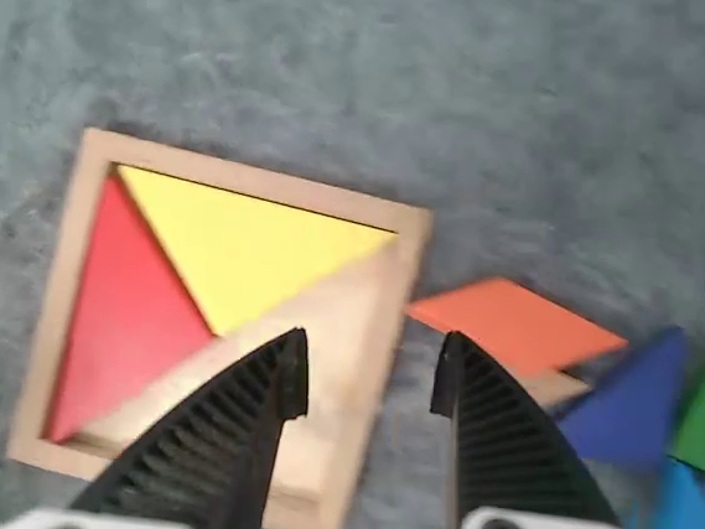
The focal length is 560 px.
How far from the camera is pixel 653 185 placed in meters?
0.195

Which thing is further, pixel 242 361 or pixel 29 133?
pixel 29 133

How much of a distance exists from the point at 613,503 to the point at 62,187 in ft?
0.744

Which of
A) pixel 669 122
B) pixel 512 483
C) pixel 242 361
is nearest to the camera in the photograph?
pixel 512 483

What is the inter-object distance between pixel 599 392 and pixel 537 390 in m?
0.020

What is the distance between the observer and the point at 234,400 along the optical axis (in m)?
0.103

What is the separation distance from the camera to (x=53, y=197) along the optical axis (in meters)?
0.202

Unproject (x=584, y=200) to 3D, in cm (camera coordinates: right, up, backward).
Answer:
(7.9, 2.2, -19.6)

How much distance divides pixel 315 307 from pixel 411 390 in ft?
0.149

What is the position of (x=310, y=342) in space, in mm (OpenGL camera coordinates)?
(-15, -28, -200)

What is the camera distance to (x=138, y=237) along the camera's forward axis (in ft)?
0.630

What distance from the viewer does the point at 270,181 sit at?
0.620ft

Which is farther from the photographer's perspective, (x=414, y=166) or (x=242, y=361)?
(x=414, y=166)

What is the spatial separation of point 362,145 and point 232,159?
47 millimetres

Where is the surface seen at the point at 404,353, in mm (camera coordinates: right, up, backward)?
(18, -32, -201)

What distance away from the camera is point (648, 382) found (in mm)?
193

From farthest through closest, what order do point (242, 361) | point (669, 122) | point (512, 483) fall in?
point (669, 122) → point (242, 361) → point (512, 483)

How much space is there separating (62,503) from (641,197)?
9.27 inches

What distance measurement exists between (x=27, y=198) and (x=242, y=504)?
166mm

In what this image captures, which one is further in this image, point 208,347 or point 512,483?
point 208,347

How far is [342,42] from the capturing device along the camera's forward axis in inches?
7.66

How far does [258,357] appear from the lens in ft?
0.370

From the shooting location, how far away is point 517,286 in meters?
0.192
